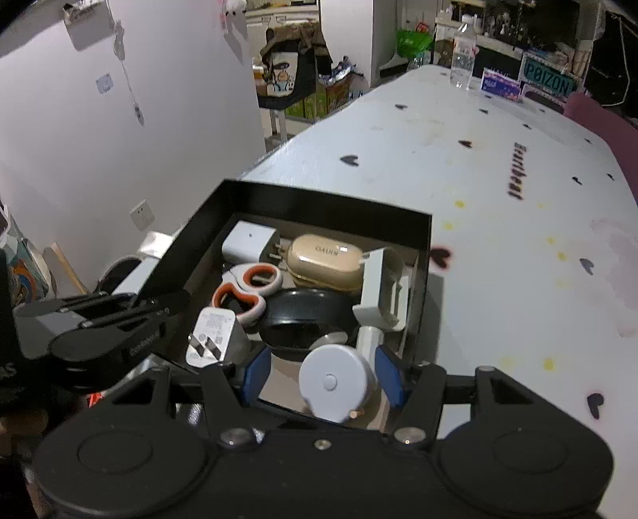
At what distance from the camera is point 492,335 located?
235 mm

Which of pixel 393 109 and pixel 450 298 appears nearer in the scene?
pixel 450 298

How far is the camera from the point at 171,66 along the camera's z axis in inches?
29.36

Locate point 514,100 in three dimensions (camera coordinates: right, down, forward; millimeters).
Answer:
(544, -507, 613)

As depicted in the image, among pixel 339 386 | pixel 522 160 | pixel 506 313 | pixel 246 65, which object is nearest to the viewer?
pixel 339 386

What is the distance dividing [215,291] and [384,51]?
2244 millimetres

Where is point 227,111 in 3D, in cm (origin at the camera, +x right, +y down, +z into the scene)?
(-42.3, -70.7, 108.1)

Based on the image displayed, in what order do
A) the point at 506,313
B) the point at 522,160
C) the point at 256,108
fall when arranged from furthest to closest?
the point at 256,108, the point at 522,160, the point at 506,313

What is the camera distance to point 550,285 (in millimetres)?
263

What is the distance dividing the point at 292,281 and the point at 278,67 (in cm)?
131.4

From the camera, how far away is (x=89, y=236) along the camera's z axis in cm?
78.8

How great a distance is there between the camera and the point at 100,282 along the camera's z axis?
855mm

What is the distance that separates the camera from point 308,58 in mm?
1195

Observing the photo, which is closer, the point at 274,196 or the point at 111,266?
the point at 274,196

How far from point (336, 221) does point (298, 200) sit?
1.54 inches

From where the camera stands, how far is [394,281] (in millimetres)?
234

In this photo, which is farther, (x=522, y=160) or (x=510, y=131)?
(x=510, y=131)

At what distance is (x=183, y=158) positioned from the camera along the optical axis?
1.02 metres

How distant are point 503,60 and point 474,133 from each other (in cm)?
149.2

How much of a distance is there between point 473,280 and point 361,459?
26.3 cm

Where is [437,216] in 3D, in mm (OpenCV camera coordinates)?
(130, -71, 325)

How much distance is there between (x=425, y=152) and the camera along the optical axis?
41.1 cm

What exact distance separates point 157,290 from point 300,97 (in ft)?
4.68
